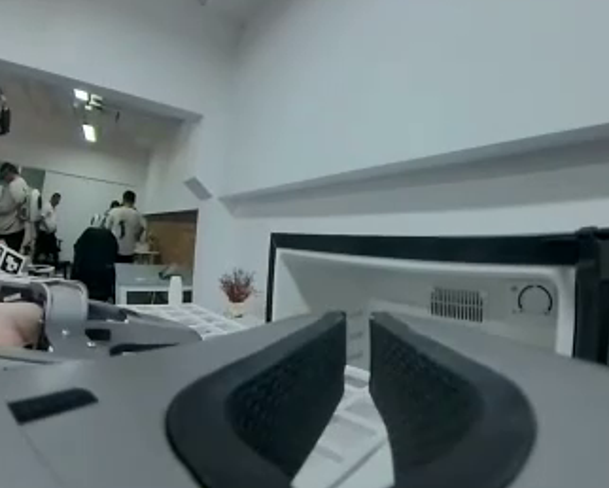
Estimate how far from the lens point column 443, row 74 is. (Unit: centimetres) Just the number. 71.7
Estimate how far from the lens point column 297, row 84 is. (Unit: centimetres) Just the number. 138.2
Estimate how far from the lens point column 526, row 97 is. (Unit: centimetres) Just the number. 52.9
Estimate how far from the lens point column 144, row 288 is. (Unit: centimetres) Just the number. 249.7
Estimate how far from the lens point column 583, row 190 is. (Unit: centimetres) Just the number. 51.5
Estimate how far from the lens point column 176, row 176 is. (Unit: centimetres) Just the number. 366.7
